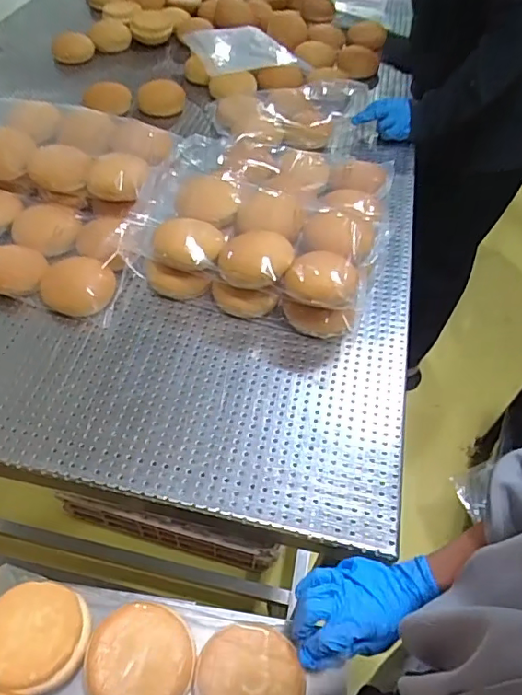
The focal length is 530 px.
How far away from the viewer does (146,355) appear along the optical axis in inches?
27.38

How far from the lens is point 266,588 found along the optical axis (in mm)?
1139

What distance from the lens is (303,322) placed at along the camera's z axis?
719 millimetres

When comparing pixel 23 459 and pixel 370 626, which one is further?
pixel 23 459

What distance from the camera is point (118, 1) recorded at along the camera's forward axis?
58.71 inches

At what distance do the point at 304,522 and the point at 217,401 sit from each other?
18.3 centimetres

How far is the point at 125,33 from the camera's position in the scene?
1.32 meters

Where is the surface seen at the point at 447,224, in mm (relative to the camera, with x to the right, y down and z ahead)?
(483, -318, 1423)

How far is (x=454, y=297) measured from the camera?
5.188ft

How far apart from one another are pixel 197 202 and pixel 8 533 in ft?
3.03

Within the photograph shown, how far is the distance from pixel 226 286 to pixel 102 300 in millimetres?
171

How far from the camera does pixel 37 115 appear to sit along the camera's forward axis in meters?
0.92

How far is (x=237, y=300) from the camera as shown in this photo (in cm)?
73.3

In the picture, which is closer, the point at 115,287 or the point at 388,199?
the point at 115,287

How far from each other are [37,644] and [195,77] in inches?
48.77

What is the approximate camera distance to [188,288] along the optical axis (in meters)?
0.75

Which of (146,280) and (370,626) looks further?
(146,280)

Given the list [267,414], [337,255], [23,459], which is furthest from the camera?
[337,255]

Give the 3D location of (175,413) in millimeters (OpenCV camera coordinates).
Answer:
(-105, 81, 639)

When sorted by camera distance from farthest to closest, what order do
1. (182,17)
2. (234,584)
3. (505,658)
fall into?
(182,17), (234,584), (505,658)

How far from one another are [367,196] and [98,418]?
56.5cm

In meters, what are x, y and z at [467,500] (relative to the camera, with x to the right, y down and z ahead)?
(0.478, 0.357, 1.244)

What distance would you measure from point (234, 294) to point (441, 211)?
2.879 feet
